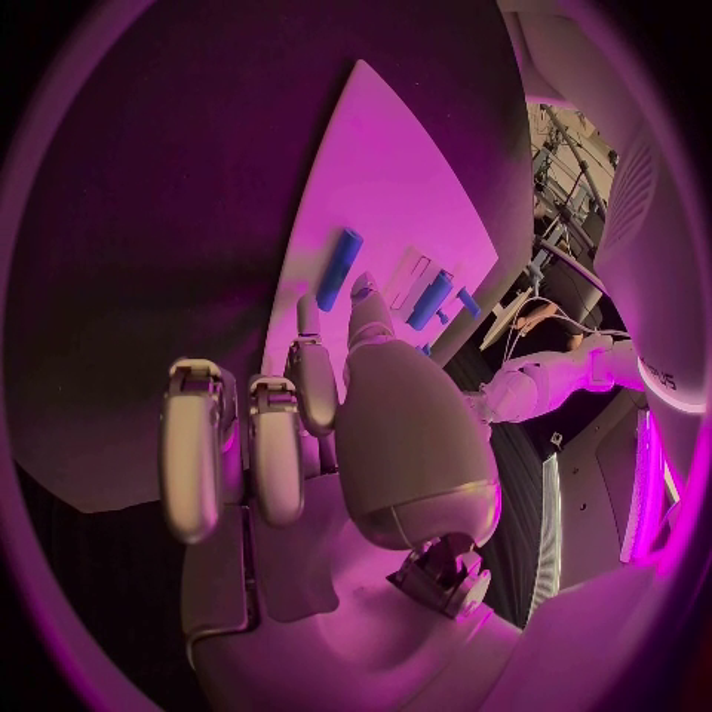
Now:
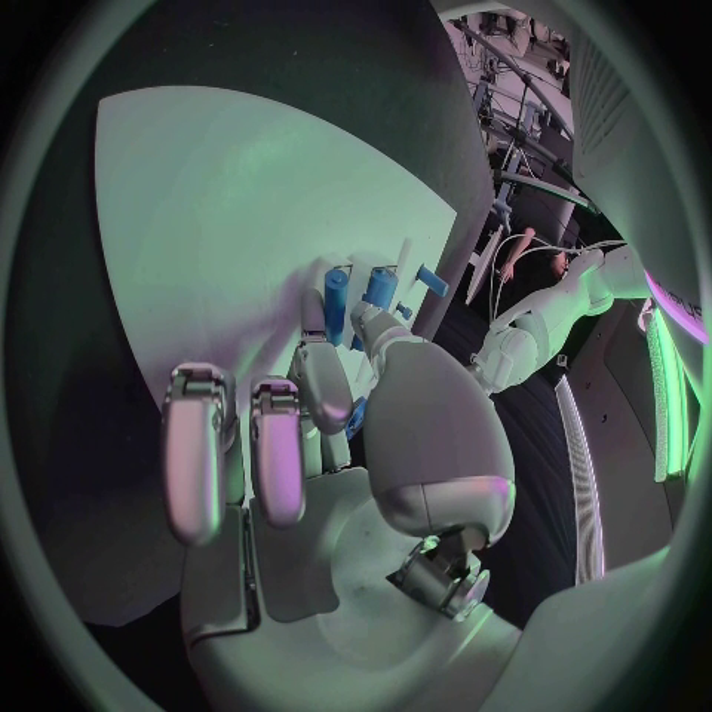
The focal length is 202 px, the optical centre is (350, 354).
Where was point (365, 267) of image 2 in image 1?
[436, 265]
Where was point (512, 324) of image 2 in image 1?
[521, 369]
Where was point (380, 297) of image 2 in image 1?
[439, 290]
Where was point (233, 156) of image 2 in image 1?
[399, 152]
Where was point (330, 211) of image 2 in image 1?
[428, 216]
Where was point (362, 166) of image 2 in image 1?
[452, 196]
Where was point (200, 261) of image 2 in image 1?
[359, 201]
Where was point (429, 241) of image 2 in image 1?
[473, 270]
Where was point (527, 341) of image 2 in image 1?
[530, 386]
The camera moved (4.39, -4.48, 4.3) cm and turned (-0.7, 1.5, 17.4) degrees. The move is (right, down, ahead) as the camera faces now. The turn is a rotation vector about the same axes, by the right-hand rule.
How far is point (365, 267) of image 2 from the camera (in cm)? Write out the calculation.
In image 1: (436, 265)
Lens distortion: too large to triangulate
Depth ≈ 14.1 cm
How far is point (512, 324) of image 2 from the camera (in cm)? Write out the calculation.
In image 1: (521, 369)
Lens distortion: too large to triangulate
Depth ≈ 32.2 cm
